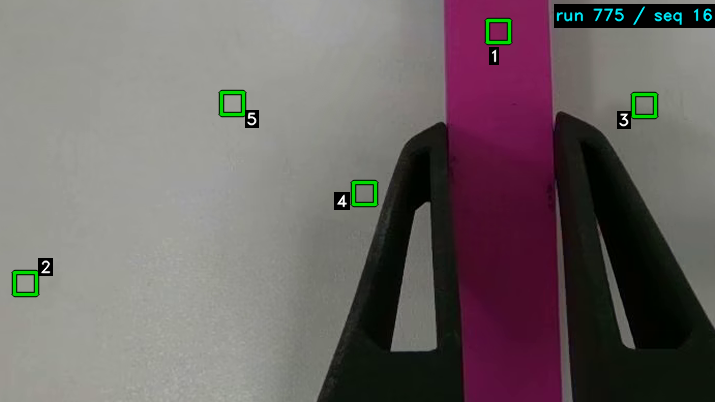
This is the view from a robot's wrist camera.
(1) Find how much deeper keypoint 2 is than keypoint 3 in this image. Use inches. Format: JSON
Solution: {"result_in": 0.9}
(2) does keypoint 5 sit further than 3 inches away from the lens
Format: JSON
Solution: {"result": true}
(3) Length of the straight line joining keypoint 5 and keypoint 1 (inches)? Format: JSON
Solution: {"result_in": 2.2}
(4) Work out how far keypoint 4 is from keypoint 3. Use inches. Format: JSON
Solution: {"result_in": 2.3}
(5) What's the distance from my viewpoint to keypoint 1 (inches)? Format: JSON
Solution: {"result_in": 4.8}
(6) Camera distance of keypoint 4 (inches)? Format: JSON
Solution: {"result_in": 5.3}
